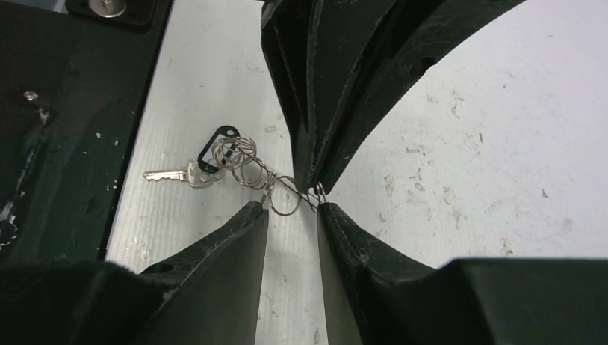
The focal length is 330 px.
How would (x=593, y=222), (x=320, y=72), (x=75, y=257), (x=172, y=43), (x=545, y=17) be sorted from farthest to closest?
(x=545, y=17), (x=593, y=222), (x=172, y=43), (x=75, y=257), (x=320, y=72)

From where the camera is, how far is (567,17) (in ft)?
1.703

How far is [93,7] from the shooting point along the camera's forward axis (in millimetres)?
284

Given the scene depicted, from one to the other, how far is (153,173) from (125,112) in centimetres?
5.9

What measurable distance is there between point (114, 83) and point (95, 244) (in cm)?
13.4

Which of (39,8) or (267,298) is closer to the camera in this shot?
(267,298)

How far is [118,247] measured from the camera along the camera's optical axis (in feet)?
0.747

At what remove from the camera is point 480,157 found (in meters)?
0.355

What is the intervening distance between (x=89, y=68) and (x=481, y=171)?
39.0 centimetres

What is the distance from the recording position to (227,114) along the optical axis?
0.290 meters

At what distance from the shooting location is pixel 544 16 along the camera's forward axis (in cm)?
50.2

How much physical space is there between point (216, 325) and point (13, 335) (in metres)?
0.039

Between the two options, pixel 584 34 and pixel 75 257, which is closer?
pixel 75 257

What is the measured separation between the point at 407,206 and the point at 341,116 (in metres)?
0.204

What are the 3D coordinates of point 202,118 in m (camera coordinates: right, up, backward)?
(-0.088, 0.047, -0.281)

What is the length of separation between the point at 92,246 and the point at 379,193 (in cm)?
23.5

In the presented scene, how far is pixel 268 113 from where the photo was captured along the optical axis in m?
0.301

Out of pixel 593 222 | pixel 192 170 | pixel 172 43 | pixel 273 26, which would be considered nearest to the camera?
pixel 273 26

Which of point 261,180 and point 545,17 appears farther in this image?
point 545,17

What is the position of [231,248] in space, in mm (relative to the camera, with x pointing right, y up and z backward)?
(-20, -21, -90)

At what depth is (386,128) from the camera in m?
0.334

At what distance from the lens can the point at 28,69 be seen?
0.827 ft

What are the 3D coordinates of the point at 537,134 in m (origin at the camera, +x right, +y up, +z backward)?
(0.284, 0.046, -0.396)
